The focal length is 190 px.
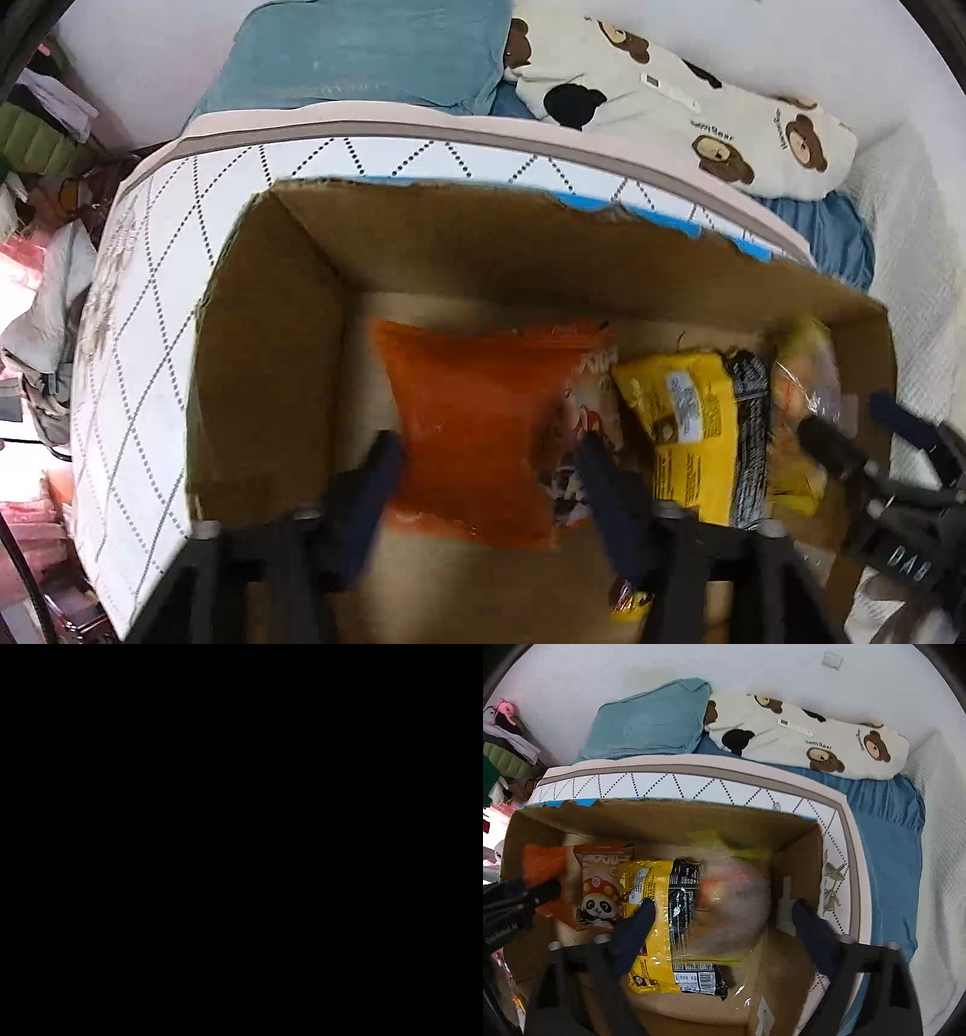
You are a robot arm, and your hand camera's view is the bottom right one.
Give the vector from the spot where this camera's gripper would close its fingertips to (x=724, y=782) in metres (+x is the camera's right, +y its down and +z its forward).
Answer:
(0.002, -0.151, 0.180)

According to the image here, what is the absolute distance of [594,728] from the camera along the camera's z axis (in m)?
0.66

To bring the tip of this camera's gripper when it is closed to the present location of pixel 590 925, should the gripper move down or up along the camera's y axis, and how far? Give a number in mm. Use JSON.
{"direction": "down", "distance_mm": 64}

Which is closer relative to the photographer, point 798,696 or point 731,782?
point 731,782

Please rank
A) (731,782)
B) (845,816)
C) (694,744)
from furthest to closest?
(694,744) → (731,782) → (845,816)

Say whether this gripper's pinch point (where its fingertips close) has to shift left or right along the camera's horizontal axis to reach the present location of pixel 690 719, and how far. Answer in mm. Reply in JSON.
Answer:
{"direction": "left", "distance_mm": 132}

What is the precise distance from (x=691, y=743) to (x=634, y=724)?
31.7cm

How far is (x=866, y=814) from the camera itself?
1.891 ft

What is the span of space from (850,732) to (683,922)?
0.89 meters

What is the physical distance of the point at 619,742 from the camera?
672 mm

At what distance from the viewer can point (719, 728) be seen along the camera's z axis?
0.61 m

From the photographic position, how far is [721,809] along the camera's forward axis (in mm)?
128

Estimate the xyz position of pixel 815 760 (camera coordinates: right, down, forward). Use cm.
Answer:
(35.3, -33.8, 59.4)

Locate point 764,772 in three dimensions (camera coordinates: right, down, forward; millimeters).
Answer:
(76, -137, 314)

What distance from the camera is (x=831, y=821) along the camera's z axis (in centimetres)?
24.1

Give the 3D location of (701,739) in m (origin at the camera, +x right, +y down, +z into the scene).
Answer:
(-0.088, -0.450, 0.668)

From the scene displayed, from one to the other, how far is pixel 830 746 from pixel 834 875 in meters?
0.64

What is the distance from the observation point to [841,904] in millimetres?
196

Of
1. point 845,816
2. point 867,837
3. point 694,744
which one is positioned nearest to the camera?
point 845,816

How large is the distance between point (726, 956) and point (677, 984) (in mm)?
68

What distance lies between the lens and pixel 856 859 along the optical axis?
0.718 ft

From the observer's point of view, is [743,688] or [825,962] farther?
[743,688]

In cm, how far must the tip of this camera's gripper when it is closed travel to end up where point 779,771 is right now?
27.7

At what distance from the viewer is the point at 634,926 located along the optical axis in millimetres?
80

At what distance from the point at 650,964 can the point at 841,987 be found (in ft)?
0.62

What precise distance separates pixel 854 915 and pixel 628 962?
24.9 centimetres

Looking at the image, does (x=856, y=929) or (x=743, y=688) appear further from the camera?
(x=743, y=688)
